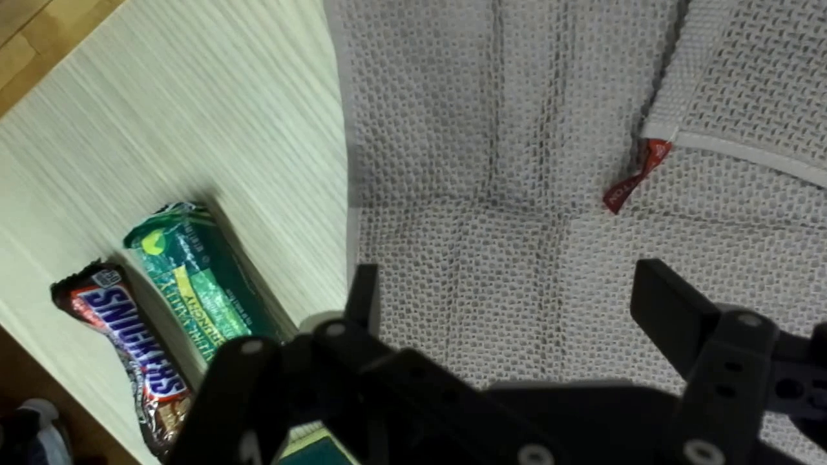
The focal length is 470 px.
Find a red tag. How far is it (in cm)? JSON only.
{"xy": [659, 147], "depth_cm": 22.0}
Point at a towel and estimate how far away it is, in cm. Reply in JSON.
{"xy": [504, 89], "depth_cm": 22.4}
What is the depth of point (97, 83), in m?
0.245
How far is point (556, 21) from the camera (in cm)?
21.4
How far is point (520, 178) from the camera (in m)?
0.236
